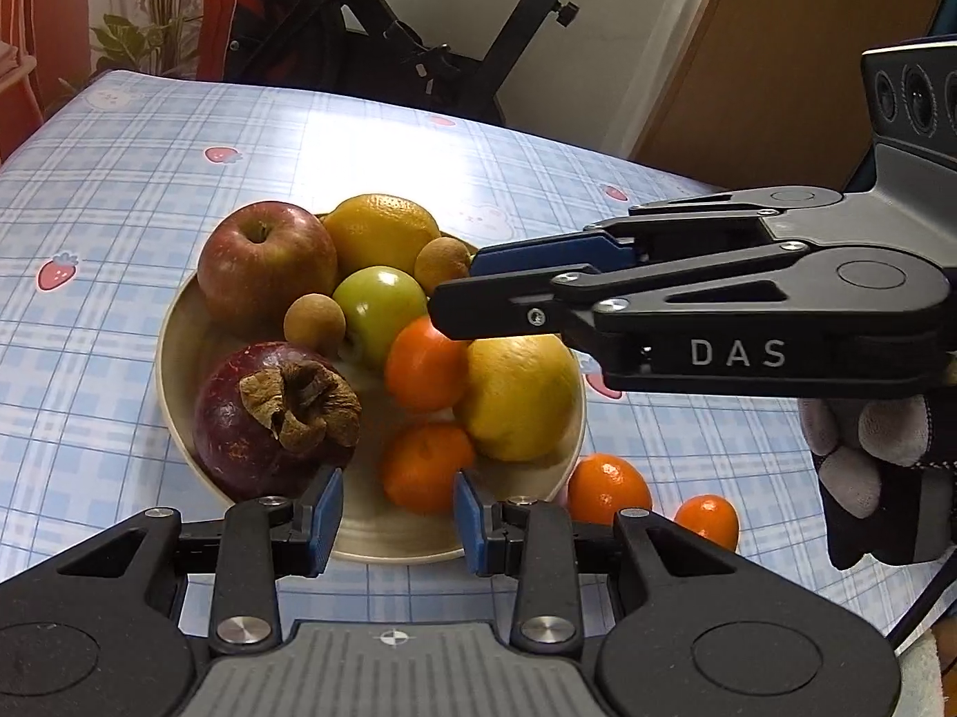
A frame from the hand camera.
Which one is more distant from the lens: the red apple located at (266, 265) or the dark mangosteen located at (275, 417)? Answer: I'd go with the red apple.
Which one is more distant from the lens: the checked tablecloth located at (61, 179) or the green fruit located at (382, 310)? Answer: I'd go with the checked tablecloth.
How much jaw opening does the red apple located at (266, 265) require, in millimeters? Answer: Looks like 59 millimeters.
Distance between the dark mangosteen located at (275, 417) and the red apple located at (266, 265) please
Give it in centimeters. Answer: 7.0 centimeters
